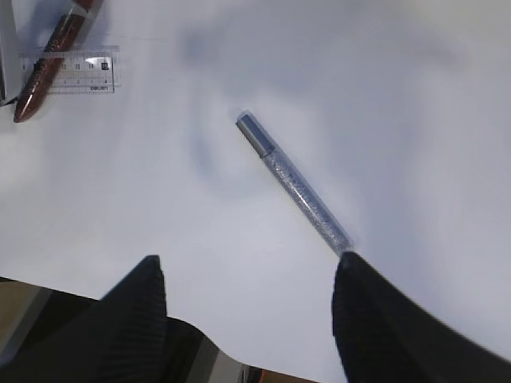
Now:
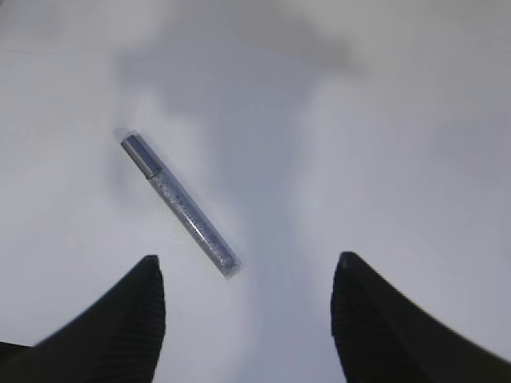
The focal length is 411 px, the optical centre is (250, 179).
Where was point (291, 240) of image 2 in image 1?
[409, 221]
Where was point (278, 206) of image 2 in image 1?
[395, 185]
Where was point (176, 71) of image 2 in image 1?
[289, 49]
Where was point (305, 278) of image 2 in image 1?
[425, 261]
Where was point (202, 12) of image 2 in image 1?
out of view
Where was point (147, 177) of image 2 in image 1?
[261, 156]
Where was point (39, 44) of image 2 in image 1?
[161, 32]
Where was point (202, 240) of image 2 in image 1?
[315, 219]
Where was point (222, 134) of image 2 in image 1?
[335, 111]
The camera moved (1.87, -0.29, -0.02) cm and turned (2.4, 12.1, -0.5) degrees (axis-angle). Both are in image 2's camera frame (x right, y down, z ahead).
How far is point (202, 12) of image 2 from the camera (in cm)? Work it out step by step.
Same point in image 1: out of view, so can't triangulate
Depth by eye ≈ 29.6 cm
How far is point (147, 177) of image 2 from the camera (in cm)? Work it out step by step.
Same point in image 1: (261, 156)
Lens distortion: small
Corrected for the turn = (261, 156) rotated by (-2.4, -12.1, 0.5) degrees = (173, 173)
Parallax in x = 173 - 147 = 26 px
Pixels from centre = 173 - 250 = -77 px
Depth = (focal length × move right - pixels from centre × move ahead) / parallax = (411 × 1.87 - (-77) × (-0.02)) / 26 = (768.57 - 1.54) / 26 = 767.03 / 26 = 29.5 cm
